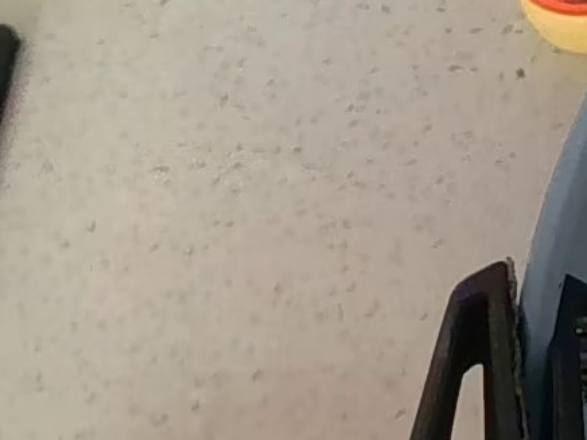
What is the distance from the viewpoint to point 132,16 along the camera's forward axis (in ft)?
1.262

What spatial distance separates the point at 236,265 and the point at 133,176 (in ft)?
0.197

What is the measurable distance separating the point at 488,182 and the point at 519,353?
0.638 ft

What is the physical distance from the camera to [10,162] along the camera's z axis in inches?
14.76

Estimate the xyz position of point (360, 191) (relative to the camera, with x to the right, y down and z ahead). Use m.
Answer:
(0.025, -0.010, 0.312)

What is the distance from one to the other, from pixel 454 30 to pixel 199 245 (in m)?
0.121

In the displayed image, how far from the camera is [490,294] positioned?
0.375 feet

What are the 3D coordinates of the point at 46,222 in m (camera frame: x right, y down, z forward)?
(-0.091, 0.002, 0.353)

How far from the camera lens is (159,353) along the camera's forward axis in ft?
1.013

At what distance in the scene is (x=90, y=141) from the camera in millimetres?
363

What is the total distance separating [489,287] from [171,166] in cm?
24.0

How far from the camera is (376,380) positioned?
0.915 feet

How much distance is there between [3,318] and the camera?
0.341 meters

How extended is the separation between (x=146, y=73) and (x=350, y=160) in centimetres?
9.9

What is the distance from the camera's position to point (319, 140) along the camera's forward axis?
1.075ft

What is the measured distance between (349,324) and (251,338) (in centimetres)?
3.4

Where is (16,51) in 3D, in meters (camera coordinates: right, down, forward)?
(-0.112, -0.069, 0.401)

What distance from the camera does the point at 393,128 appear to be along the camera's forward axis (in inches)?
12.55
